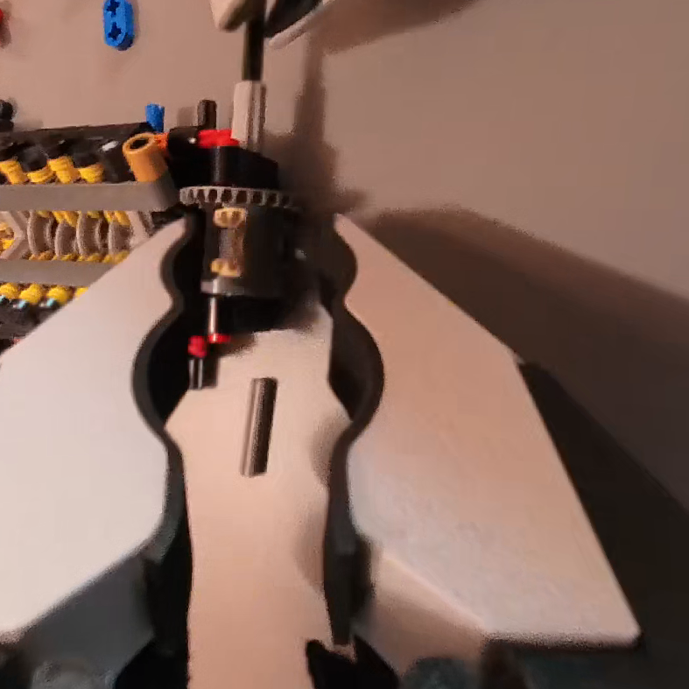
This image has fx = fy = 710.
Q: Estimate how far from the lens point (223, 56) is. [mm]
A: Approximately 175 millimetres
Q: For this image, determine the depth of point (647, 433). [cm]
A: Approximately 14.1 centimetres
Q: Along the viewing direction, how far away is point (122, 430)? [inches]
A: Approximately 3.2 inches
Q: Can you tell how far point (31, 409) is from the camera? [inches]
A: Approximately 3.3 inches
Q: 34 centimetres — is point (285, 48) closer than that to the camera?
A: Yes
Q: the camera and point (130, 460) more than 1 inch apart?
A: Yes
